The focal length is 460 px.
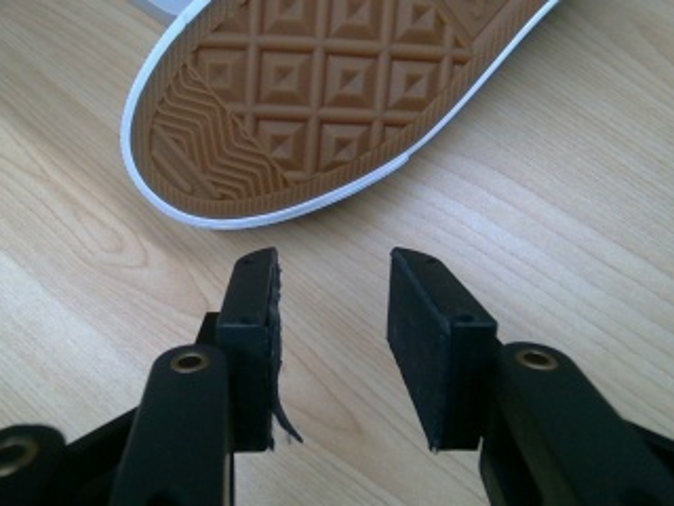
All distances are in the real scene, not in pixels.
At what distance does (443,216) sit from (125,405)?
0.520 ft

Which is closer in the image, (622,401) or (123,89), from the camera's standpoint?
(622,401)

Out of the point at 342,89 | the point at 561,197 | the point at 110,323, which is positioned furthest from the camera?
the point at 561,197

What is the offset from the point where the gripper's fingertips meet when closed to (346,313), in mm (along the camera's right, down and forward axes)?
(5, 19, 83)

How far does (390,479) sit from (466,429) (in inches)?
4.58

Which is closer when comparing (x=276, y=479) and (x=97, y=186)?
(x=276, y=479)

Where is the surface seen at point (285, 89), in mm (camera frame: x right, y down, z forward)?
(-19, -59, 166)

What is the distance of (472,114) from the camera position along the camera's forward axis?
0.220 meters

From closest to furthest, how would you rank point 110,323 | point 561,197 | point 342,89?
point 342,89, point 110,323, point 561,197

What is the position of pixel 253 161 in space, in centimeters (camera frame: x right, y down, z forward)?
(-3.2, -3.5, 17.1)

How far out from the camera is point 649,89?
0.746ft

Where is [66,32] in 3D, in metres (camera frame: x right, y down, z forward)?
(-0.140, -0.114, 0.223)

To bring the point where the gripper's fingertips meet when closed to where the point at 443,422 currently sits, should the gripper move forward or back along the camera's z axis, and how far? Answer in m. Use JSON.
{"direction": "back", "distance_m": 0.032}

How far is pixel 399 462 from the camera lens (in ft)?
0.601

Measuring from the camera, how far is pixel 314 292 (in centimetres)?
19.7

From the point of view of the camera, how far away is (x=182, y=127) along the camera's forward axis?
16.7 centimetres

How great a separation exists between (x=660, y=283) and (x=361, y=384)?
13.4 centimetres

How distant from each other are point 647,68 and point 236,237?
210 mm

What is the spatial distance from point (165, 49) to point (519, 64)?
0.541 ft

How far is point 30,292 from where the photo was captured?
0.192 m

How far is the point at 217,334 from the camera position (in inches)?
2.99

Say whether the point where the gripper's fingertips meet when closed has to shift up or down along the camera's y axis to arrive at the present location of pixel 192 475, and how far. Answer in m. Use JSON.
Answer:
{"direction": "down", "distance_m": 0.018}

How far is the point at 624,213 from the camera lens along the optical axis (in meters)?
0.212

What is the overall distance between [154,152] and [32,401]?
11.7 cm

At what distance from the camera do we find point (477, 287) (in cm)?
20.1

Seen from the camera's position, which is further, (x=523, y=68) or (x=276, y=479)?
(x=523, y=68)

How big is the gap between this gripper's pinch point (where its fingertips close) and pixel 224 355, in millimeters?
43
